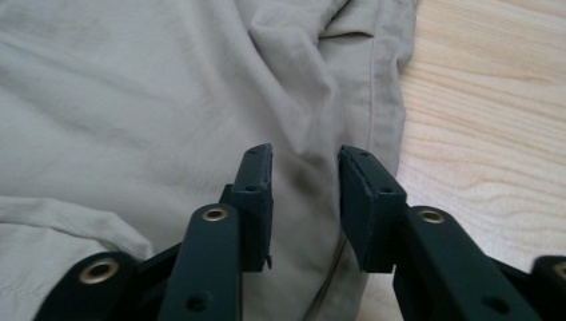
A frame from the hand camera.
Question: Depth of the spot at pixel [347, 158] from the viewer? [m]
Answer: around 0.094 m

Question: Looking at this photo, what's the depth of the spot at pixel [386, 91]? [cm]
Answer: around 13.4 cm

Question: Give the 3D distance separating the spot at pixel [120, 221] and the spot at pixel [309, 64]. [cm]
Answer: around 10.2 cm

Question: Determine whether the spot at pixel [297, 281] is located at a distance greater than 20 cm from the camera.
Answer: no

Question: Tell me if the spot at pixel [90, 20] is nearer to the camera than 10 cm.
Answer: no

